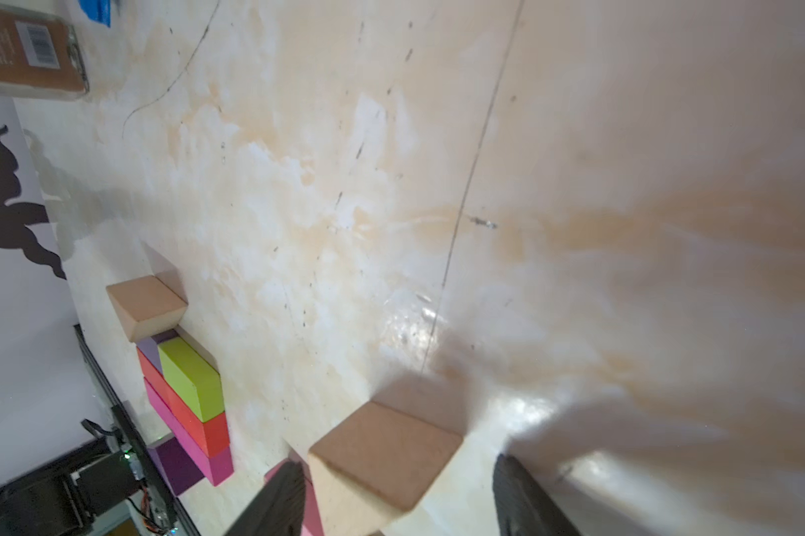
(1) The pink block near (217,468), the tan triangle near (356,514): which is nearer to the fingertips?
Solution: the tan triangle
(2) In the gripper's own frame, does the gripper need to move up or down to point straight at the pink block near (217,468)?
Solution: down
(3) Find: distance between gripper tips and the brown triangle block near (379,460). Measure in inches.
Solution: about 0.3 inches
